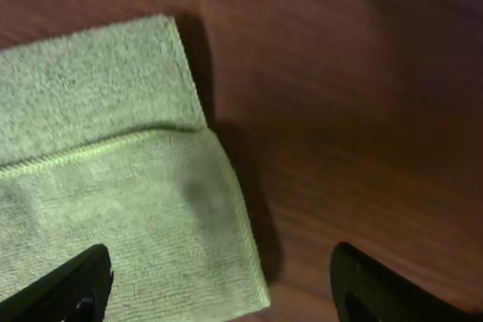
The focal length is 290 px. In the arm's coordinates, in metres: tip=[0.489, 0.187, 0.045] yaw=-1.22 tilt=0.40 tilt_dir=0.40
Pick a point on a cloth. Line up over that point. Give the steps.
Cloth: pixel (68, 152)
Spot straight below the gripper: (218, 225)
Gap right in the image ≈ -0.075 m
Gap up in the image ≈ 0.037 m
Image right, in the arm's axes = (cos(yaw), sin(yaw)) = (cos(-1.22), sin(-1.22)) = (0.344, -0.939)
Image up, in the arm's axes = (-sin(yaw), cos(yaw)) = (0.939, 0.344)
Move = gap right × image right + gap up × image up = -0.075 × (0.344, -0.939) + 0.037 × (0.939, 0.344) = (0.009, 0.083) m
Goal = tip + move = (0.489, 0.187) + (0.009, 0.083) = (0.498, 0.270) m
Distance to move = √(0.009² + 0.083²) = 0.083 m
Lined up already (within 0.02 m)? 0.083 ≥ 0.02, so no
